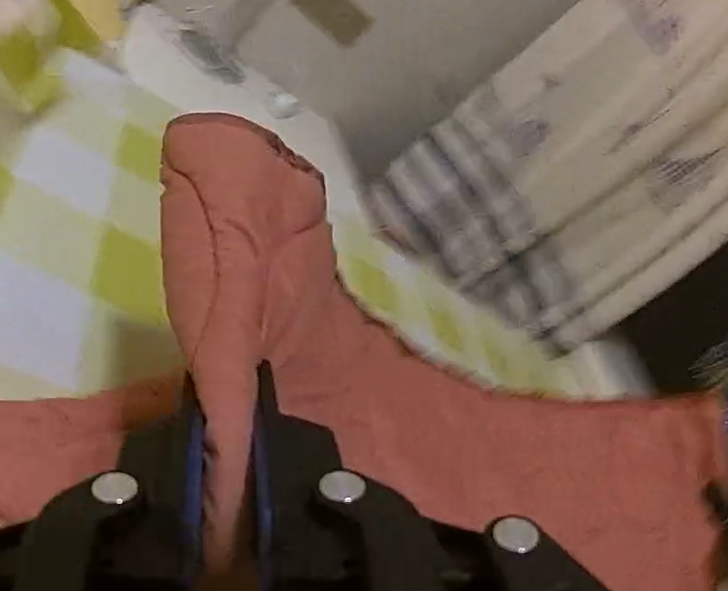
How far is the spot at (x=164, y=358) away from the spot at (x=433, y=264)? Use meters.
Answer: 0.899 meters
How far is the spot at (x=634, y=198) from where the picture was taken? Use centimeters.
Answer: 88.8 centimeters
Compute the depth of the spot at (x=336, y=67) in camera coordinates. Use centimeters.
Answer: 117.4 centimeters
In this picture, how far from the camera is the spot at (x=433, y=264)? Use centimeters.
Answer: 112.6 centimeters
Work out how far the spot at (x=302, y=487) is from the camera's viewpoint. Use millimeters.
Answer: 84 millimeters
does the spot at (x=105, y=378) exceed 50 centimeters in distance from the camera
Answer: No
